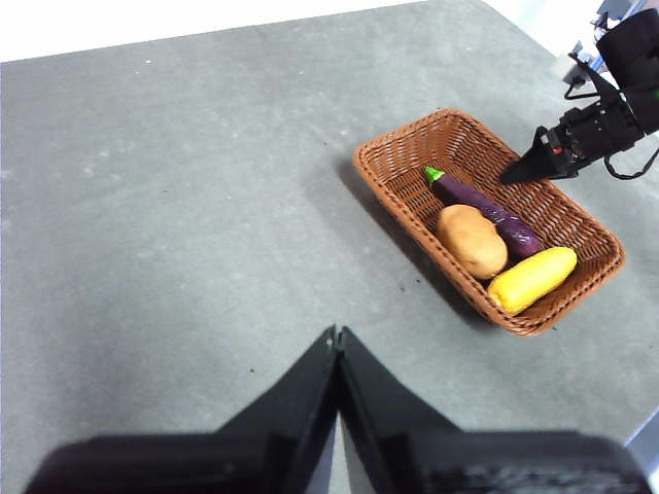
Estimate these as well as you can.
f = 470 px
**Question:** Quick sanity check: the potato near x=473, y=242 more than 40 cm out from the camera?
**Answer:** yes

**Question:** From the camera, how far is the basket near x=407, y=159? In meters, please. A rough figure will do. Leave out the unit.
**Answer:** 0.61

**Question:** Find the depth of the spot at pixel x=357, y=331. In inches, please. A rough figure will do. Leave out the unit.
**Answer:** 19

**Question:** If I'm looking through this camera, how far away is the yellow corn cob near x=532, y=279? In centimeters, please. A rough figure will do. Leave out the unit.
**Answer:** 49

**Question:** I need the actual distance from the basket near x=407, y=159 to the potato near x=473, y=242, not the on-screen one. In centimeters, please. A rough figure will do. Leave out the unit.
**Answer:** 16

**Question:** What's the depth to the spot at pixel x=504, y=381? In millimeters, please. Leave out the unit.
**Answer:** 488

